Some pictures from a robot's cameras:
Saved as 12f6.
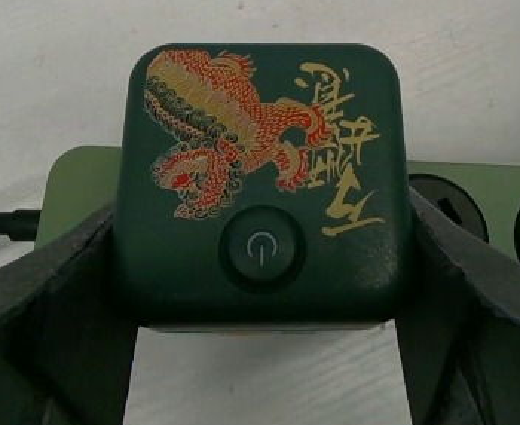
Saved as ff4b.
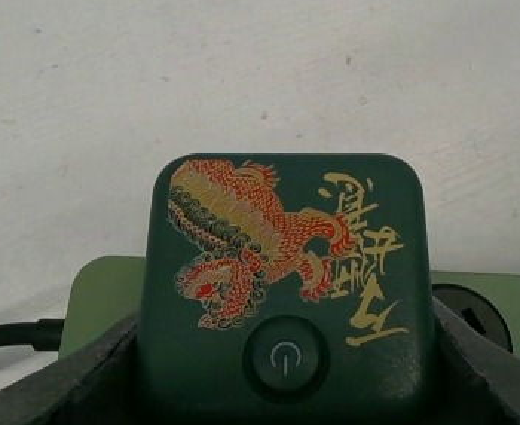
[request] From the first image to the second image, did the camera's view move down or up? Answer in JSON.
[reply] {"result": "up"}
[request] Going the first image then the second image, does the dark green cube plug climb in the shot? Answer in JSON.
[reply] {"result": "no"}
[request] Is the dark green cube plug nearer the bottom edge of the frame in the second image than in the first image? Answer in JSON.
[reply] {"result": "yes"}
